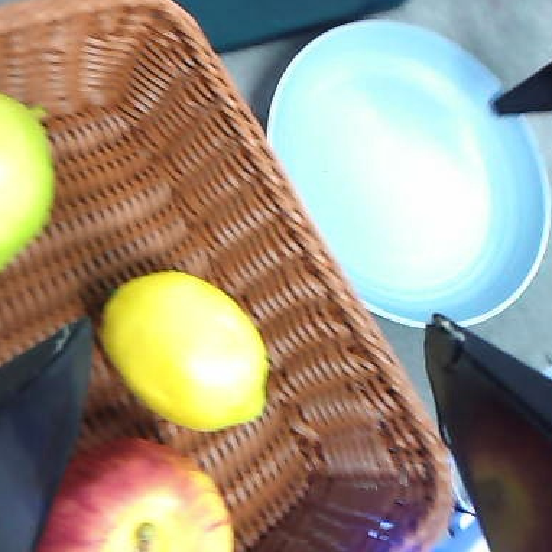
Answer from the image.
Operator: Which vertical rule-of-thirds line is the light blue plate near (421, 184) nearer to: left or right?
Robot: right
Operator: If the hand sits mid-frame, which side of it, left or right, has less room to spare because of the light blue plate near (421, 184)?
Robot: right
